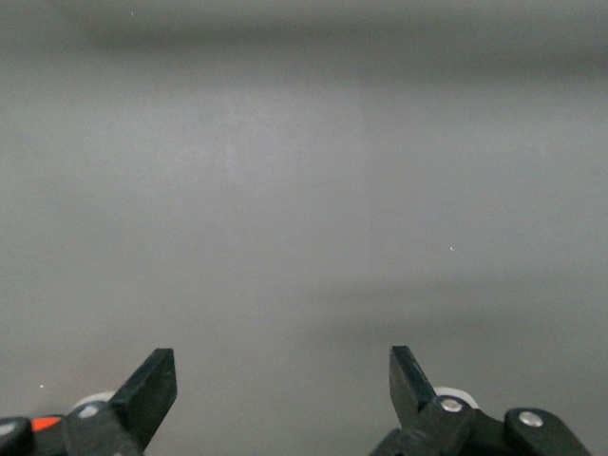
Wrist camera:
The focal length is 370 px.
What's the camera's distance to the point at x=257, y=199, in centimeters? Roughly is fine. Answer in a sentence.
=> The point at x=257, y=199 is at a depth of 59 cm.
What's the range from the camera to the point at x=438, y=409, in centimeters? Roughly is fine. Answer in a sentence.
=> The depth of the point at x=438, y=409 is 10 cm.
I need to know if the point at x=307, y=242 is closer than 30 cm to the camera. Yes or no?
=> No.
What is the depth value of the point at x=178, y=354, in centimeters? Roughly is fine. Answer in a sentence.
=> The point at x=178, y=354 sits 62 cm from the camera.
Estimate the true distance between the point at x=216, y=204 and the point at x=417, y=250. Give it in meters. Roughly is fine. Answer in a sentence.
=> distance from the point at x=216, y=204 to the point at x=417, y=250 is roughly 0.34 m
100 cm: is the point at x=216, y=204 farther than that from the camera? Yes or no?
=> No.
